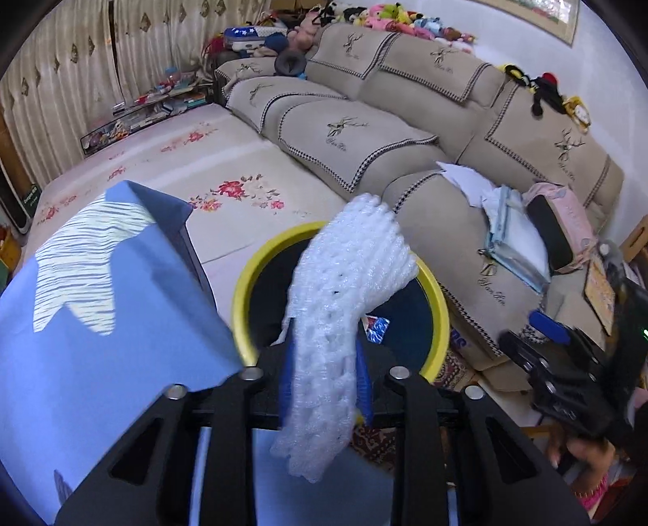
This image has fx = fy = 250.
yellow-rimmed black bin (x, y) ... <243, 291>
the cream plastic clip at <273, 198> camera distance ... No cream plastic clip visible
